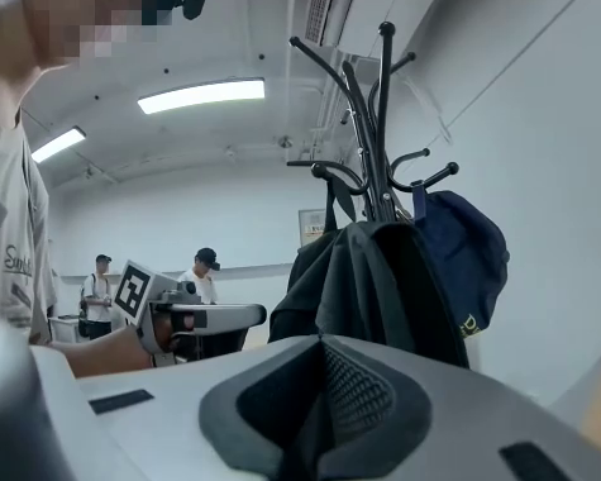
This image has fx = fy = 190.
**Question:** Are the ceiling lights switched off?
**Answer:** No, the ceiling lights are on.

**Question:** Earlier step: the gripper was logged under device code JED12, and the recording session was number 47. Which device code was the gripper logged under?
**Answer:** The gripper was logged under device code JED12.

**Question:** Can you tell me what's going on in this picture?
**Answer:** A low view over a grey gripper shows a white-walled room with dark bags on a black coat stand, a person close by on the left holding a device with a black-and-white marker, and two more people in the background.

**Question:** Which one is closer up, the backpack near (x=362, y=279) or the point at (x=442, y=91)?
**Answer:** backpack near (x=362, y=279)

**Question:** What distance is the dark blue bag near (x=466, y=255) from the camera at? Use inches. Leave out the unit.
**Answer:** 7.9

